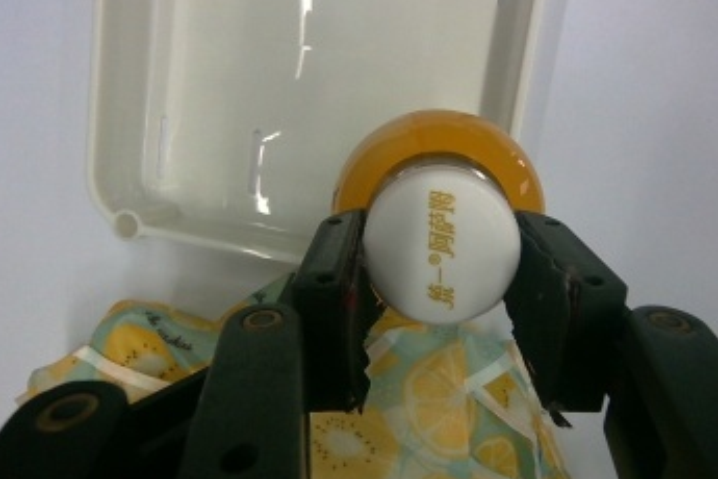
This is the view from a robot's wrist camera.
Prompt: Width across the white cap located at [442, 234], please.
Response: ~3.1 centimeters

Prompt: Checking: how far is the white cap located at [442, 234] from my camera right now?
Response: ~9.0 centimeters

